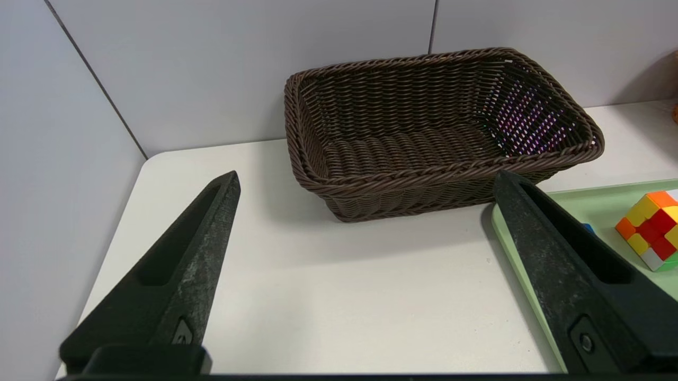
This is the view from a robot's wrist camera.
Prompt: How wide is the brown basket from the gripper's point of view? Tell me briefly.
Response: Somewhere near 191 mm.

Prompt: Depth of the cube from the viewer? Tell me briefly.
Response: Looks like 319 mm.

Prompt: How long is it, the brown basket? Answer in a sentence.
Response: I'd say 297 mm.

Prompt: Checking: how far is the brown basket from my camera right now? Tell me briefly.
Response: Close to 296 mm.

